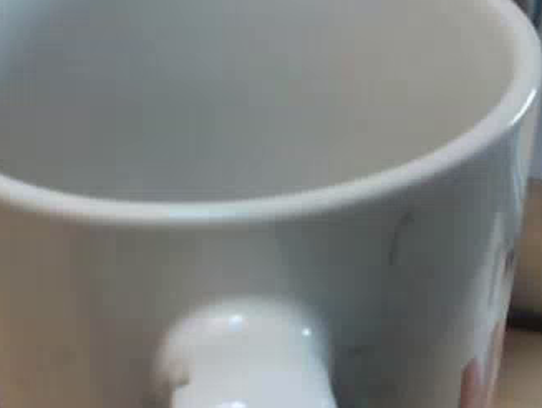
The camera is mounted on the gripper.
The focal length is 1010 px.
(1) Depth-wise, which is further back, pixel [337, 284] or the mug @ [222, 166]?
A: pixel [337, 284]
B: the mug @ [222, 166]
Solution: B
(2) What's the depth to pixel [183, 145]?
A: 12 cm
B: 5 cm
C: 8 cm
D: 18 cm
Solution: D
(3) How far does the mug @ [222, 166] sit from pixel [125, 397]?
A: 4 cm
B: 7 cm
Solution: B
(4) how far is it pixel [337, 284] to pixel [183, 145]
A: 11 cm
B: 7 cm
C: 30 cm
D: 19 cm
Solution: B
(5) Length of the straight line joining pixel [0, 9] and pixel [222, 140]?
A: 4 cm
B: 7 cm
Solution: A
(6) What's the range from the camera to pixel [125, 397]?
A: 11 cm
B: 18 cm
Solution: A
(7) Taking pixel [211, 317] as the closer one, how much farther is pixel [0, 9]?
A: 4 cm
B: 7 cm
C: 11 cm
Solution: A
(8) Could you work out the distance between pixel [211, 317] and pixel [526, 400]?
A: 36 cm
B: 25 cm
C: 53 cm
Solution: A
